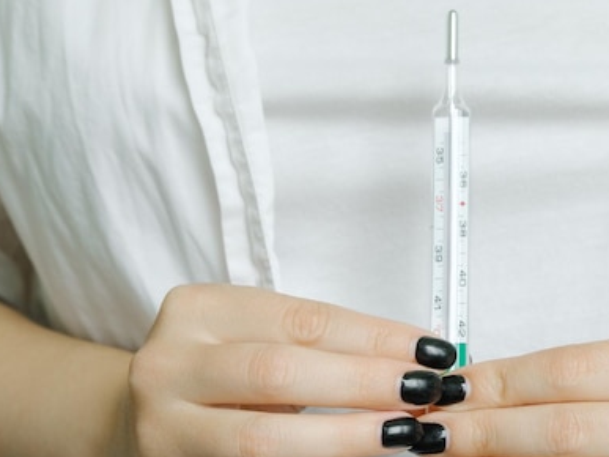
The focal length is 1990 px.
- If I'm looking through this camera, how far away is the mercury thermometer at (450, 208) in cm? Leave out the unit.
= 57.4
